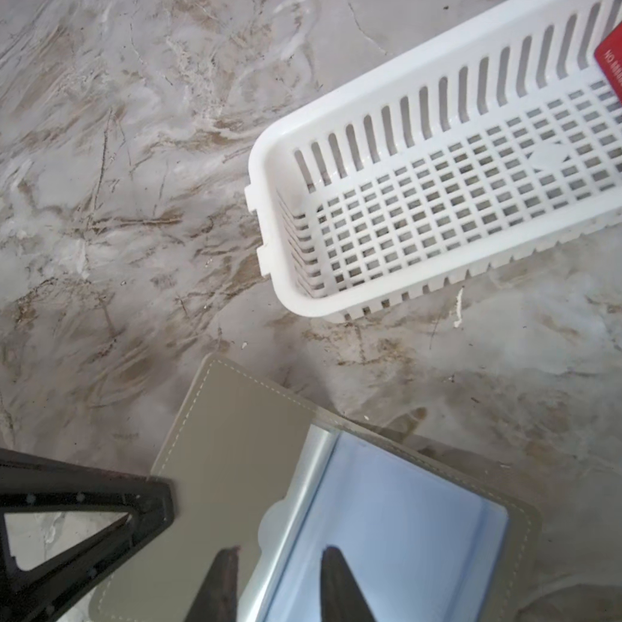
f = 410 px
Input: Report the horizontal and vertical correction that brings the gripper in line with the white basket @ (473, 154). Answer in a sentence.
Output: 9.7 centimeters to the right and 7.5 centimeters up should do it.
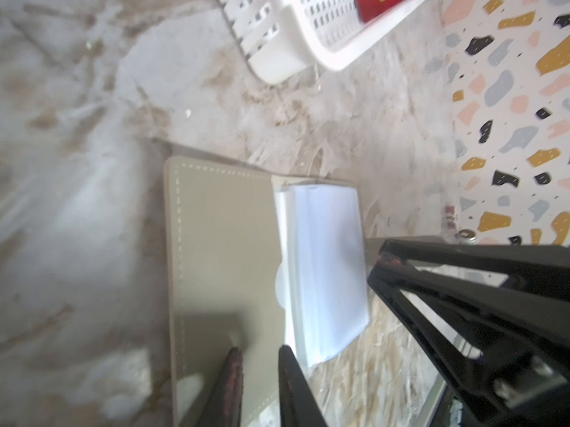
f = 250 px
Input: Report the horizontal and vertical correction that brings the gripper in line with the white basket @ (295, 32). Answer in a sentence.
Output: 1.3 centimeters to the right and 10.6 centimeters up should do it.
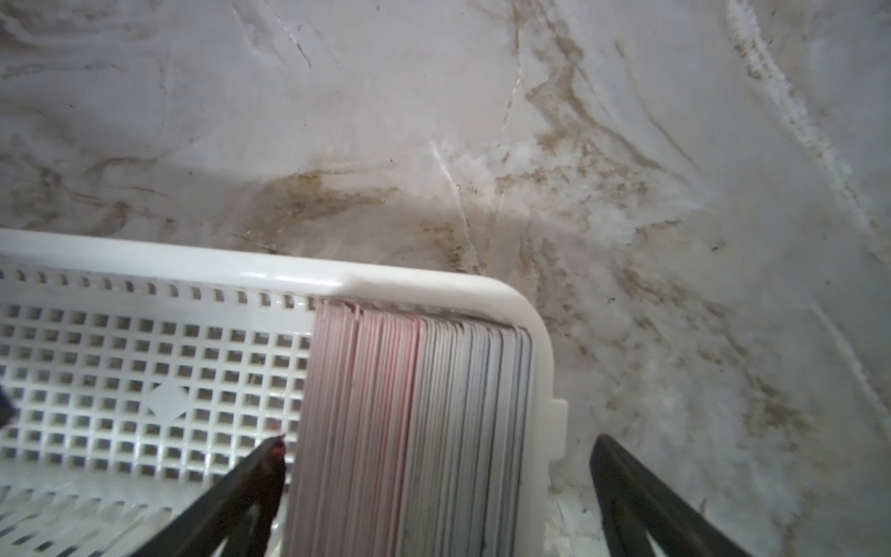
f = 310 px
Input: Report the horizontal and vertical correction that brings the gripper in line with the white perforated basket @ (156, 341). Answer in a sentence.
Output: 11.4 centimeters to the left and 1.1 centimeters up should do it.
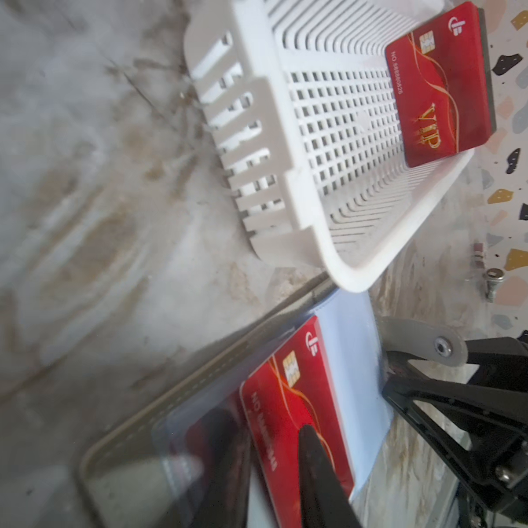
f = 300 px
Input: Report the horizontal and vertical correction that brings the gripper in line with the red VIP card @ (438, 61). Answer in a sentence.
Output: 11.7 centimeters to the right and 12.0 centimeters up should do it.
